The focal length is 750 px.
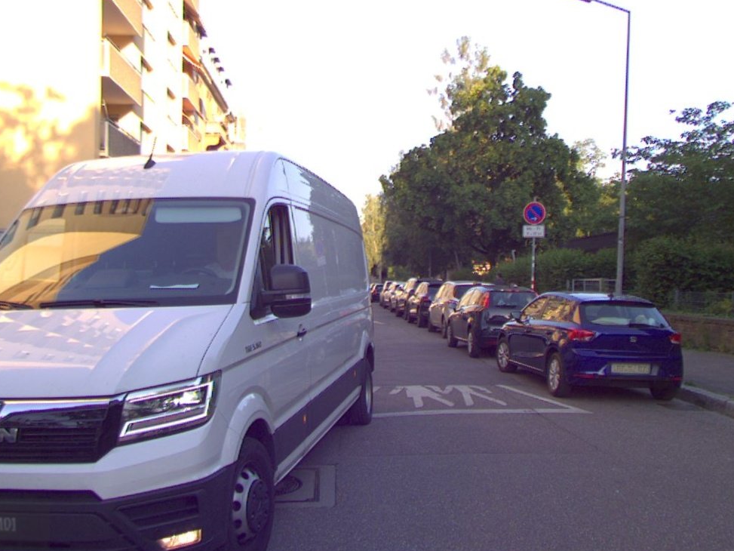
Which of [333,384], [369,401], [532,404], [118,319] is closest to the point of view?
[118,319]

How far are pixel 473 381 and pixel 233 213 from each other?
748cm

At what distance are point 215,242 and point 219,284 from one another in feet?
1.16

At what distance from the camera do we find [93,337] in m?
3.58

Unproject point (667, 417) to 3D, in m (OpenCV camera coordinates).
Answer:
(3.46, 1.59, 8.85)

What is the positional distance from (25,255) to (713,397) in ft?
28.7

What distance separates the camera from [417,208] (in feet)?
138

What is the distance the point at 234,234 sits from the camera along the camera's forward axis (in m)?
4.49

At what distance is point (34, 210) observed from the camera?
492cm

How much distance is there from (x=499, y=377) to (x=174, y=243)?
7.49 m

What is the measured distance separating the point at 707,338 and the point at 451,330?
557 cm

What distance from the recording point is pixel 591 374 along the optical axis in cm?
1005

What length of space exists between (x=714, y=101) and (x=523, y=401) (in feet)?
40.3

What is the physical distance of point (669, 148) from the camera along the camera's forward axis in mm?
23899

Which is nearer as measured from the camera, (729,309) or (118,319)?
(118,319)

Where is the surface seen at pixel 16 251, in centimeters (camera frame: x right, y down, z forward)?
(-236, -15, 491)

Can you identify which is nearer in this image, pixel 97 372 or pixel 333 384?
pixel 97 372

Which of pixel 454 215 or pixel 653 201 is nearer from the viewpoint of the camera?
pixel 653 201

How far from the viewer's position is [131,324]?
12.1 feet

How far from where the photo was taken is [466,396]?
10091 mm

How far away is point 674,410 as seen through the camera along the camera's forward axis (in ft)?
30.7

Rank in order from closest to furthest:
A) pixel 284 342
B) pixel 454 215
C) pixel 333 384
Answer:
pixel 284 342, pixel 333 384, pixel 454 215

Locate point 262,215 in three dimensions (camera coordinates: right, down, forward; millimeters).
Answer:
(-758, -414, 5327)
